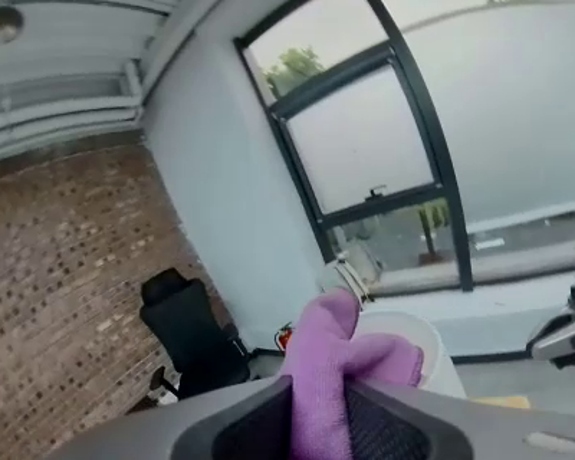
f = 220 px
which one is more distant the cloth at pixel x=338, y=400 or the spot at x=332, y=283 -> The spot at x=332, y=283.
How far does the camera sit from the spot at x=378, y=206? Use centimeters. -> 130.0 cm.
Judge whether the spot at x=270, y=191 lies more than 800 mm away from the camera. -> Yes.
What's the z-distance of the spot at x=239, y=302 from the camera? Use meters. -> 1.920 m.
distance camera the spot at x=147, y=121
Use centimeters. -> 183.3 cm.
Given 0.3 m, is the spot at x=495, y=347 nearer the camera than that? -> No.
